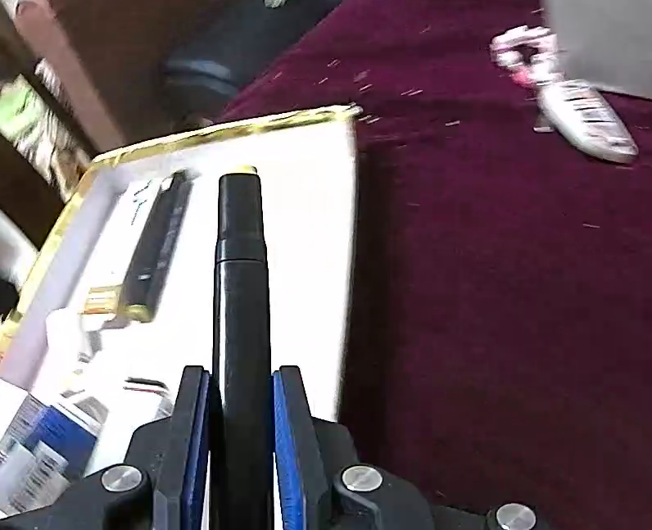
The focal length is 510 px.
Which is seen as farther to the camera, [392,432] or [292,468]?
[392,432]

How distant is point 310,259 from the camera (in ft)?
1.040

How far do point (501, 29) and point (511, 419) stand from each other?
39.5 centimetres

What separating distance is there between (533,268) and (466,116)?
0.510 feet

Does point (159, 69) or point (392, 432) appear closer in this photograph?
point (392, 432)

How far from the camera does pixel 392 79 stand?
17.26 inches

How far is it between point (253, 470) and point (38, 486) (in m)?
0.181

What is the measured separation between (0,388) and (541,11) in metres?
0.590

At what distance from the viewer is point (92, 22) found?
105.7cm

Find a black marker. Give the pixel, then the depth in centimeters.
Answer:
(238,373), 11.2 centimeters

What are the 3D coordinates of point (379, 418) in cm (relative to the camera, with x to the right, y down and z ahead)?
(2.8, 7.4, 23.9)

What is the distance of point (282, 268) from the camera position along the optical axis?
31.8cm

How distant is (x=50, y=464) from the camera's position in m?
0.214

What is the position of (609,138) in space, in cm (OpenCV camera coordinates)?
(19.7, -8.3, 29.7)

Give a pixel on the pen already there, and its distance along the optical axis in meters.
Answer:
[160,242], 0.342 meters

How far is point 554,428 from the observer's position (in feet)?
0.692

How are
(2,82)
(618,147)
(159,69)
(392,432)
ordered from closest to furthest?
(392,432) < (618,147) < (159,69) < (2,82)

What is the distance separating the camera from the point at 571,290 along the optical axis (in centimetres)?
25.5

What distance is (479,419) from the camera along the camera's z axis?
22.5 centimetres

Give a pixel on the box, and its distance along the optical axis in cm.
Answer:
(349, 226), 27.6 cm
